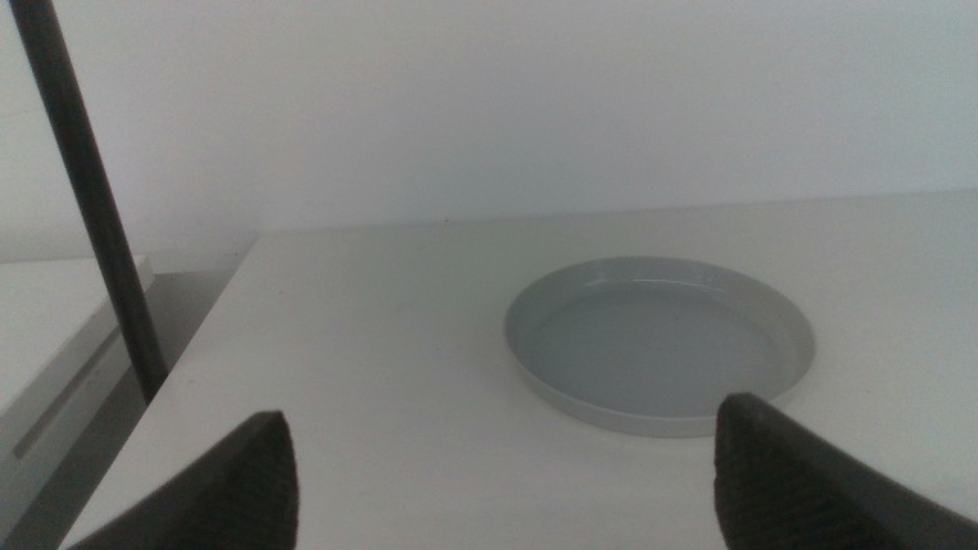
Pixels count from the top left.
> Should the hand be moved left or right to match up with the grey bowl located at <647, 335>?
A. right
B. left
A
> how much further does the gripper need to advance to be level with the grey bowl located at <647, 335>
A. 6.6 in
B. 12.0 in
B
